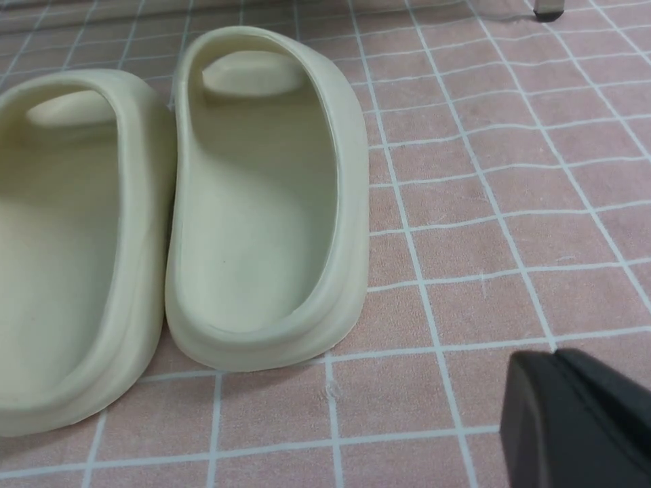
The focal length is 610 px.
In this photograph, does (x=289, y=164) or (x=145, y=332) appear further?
(x=289, y=164)

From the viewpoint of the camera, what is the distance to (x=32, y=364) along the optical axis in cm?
26.6

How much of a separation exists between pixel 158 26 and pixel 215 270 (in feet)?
1.165

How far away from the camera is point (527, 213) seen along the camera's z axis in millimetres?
338

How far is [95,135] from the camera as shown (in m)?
0.375

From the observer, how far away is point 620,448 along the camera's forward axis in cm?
8.6

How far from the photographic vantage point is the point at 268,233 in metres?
0.313

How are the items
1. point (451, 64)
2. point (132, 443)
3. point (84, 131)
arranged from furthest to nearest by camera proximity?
point (451, 64), point (84, 131), point (132, 443)

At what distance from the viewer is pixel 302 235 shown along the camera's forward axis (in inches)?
12.14

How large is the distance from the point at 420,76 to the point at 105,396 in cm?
31.6

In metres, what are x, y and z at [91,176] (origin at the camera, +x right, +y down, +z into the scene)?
(-0.138, -0.040, 0.358)

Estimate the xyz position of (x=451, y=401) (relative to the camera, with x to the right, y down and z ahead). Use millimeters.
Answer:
(52, 66, 259)

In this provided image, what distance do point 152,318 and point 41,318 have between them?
0.177 ft

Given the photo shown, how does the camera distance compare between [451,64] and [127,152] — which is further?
[451,64]

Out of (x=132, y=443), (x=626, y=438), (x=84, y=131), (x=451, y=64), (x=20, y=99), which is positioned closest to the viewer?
(x=626, y=438)

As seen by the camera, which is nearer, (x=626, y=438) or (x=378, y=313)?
(x=626, y=438)

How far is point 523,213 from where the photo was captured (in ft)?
1.110

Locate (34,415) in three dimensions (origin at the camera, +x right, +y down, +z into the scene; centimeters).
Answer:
(-11.7, 6.9, 24.2)

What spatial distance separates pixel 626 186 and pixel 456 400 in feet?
0.564

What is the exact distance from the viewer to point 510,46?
473mm

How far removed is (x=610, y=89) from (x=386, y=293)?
0.233 meters

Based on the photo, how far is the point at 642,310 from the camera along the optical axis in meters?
0.286

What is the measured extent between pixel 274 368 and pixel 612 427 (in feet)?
0.622
